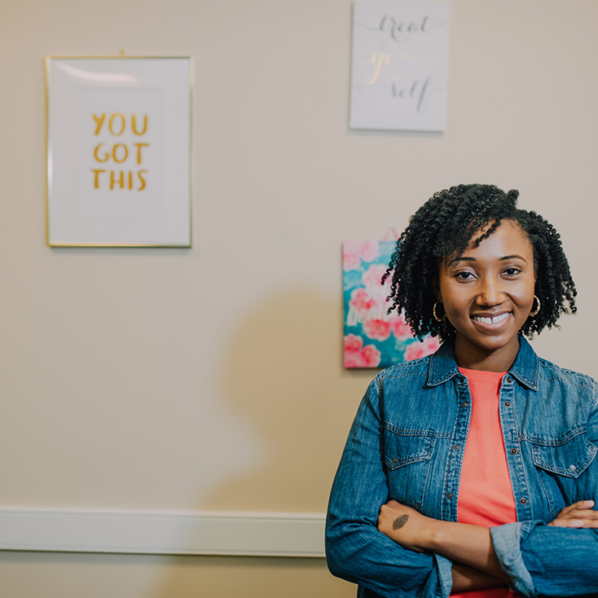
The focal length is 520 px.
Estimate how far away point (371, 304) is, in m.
1.43
